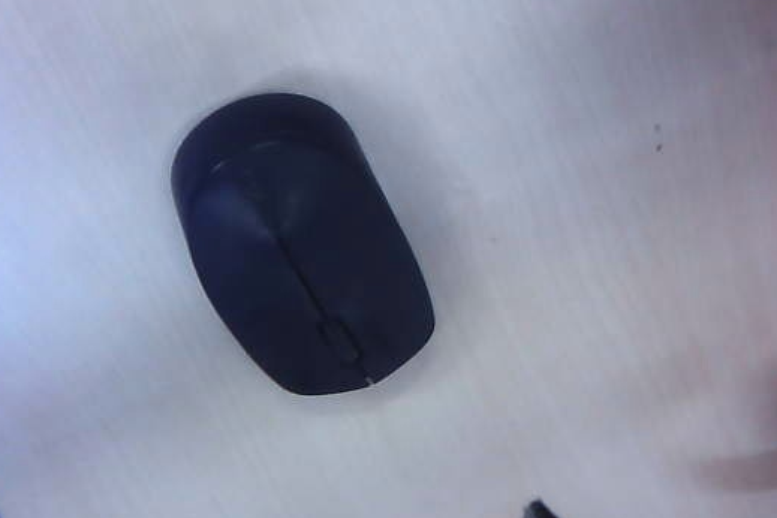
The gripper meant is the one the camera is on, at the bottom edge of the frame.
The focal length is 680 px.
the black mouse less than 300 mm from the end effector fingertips Yep
